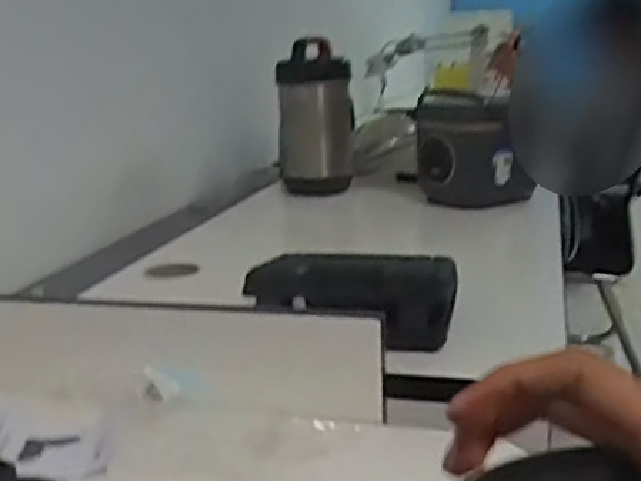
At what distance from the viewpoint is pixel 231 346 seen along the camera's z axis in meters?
0.69

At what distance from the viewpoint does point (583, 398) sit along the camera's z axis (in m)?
0.24

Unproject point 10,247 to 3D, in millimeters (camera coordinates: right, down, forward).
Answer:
(-680, 16, 1754)

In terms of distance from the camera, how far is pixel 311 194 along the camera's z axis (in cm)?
167.3

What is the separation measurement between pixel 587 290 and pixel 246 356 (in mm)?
2327

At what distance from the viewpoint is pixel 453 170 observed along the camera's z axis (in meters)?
1.45

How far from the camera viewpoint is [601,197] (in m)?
2.22

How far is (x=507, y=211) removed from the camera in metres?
1.54

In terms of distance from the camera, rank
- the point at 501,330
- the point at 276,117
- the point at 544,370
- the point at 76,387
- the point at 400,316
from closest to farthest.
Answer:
1. the point at 544,370
2. the point at 76,387
3. the point at 400,316
4. the point at 501,330
5. the point at 276,117

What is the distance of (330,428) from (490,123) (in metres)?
0.90

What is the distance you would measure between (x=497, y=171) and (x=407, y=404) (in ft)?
2.54

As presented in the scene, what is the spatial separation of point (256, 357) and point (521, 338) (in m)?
0.41

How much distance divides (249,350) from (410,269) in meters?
0.21

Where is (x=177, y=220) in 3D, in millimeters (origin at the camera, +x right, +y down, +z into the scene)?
(-260, -36, 1469)

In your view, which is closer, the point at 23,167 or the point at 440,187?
the point at 440,187

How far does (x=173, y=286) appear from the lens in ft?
3.79

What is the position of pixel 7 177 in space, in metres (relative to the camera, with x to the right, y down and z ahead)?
(-0.676, -0.136, 1.728)

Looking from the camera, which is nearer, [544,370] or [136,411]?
[544,370]

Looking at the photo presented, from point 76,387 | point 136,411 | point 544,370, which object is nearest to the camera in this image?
point 544,370

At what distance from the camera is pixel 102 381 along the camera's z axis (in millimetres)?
711

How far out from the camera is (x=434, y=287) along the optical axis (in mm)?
792

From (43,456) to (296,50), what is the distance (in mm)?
1102

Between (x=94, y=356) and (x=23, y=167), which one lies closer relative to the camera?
(x=94, y=356)
